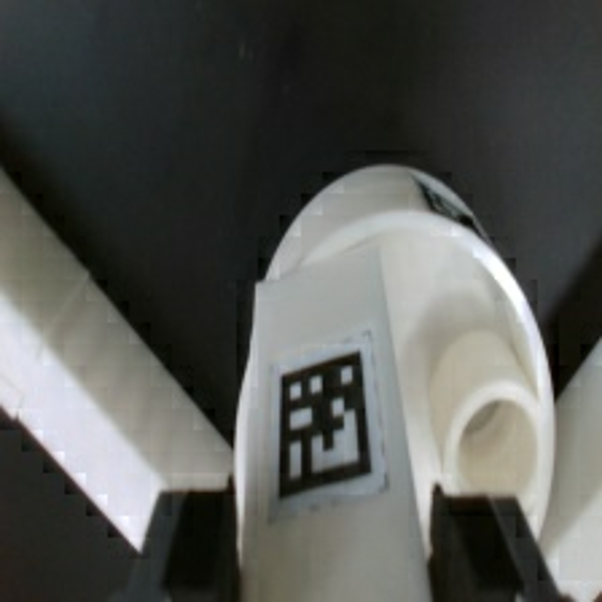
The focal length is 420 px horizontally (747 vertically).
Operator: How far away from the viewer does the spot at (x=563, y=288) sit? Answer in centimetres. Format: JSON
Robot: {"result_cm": 15.1}
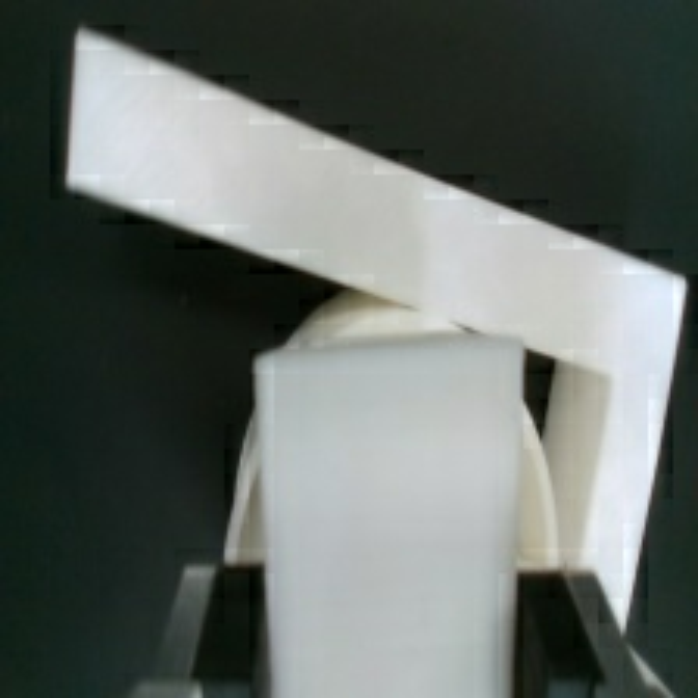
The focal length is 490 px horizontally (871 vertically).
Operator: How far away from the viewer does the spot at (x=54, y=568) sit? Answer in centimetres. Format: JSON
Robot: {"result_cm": 16.1}
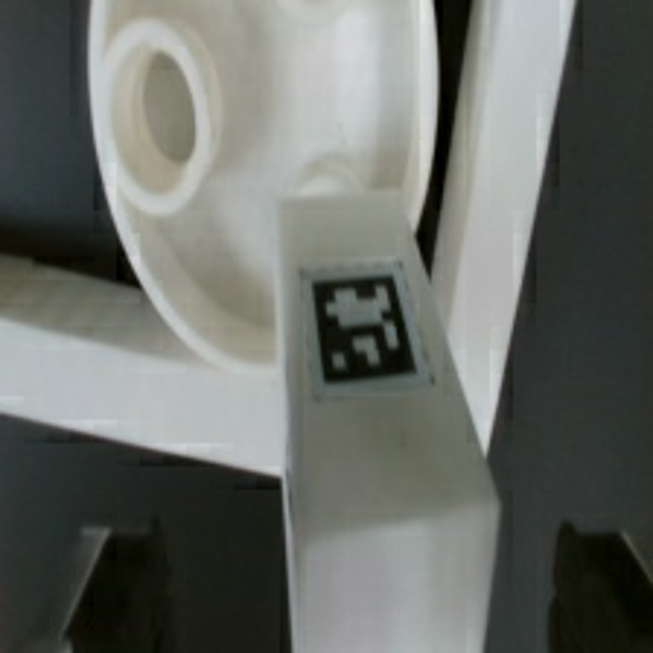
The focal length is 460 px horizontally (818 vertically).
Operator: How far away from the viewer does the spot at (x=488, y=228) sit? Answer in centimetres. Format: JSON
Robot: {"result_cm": 14.4}
